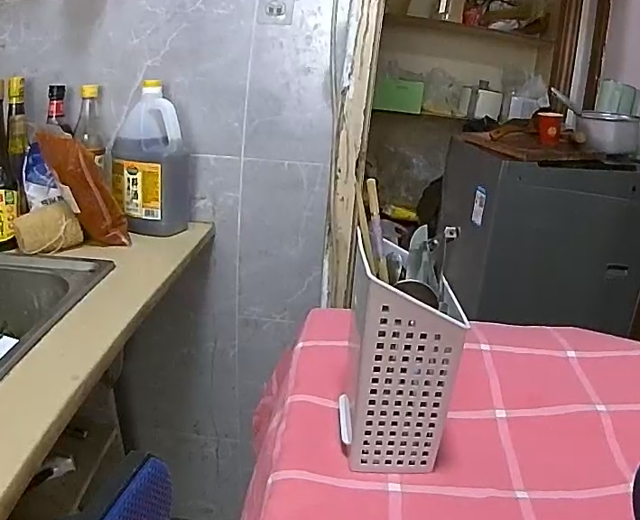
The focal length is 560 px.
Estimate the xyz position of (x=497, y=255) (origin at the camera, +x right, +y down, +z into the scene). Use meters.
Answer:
(0.437, -0.015, 1.327)

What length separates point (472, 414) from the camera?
1.611 feet

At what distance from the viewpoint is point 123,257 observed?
79.1 cm

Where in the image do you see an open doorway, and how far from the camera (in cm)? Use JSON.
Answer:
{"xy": [548, 32], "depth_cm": 198.3}

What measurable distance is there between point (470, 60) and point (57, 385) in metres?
2.057

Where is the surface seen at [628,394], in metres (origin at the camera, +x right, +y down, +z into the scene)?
(0.312, 0.135, 0.492)

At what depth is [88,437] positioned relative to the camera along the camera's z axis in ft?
3.081

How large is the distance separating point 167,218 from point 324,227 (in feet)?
0.896

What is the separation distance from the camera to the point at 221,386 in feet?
3.570

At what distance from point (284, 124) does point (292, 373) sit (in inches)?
20.01

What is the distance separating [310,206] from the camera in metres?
0.965

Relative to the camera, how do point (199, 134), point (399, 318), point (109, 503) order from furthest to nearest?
point (199, 134) > point (399, 318) > point (109, 503)

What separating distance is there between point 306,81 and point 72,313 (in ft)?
1.726

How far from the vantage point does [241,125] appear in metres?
0.925

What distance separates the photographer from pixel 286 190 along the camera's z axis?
956 millimetres

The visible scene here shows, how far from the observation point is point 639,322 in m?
1.097

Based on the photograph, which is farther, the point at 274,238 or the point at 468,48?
the point at 468,48

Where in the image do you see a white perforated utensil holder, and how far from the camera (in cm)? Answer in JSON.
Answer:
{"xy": [405, 373], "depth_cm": 38.4}
